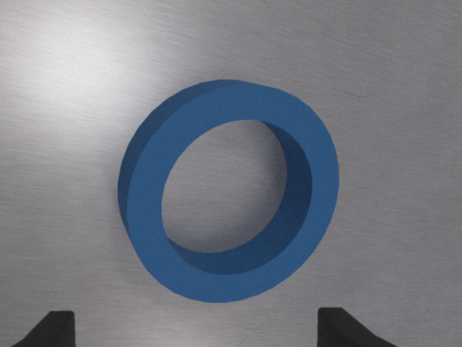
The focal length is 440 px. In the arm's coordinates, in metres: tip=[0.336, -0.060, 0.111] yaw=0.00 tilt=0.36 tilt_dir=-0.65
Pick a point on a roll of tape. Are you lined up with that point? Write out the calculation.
Roll of tape: pixel (285, 227)
Going straight down, the gripper lands at: (142, 238)
Gap right in the picture: about 0.078 m
Gap up in the picture: about -0.010 m, ignoring height (the point only appears above the landing spot because of the viewpoint)
Picture right, in the arm's axes = (cos(yaw), sin(yaw)) = (cos(0.00), sin(0.00)) = (1.000, 0.000)
Picture up, in the arm's axes = (-sin(yaw), cos(yaw)) = (0.000, 1.000)
Move = gap right * picture right + gap up * picture up = 0.078 * (1.000, 0.000) + (-0.010) * (0.000, 1.000) = (0.078, -0.010) m
Goal = tip + move = (0.336, -0.060) + (0.078, -0.010) = (0.414, -0.070) m
Distance to move = sqrt(0.078^2 + (-0.010)^2) = 0.079 m
Lined up (within 0.02 m)? 0.079 >= 0.02, so no
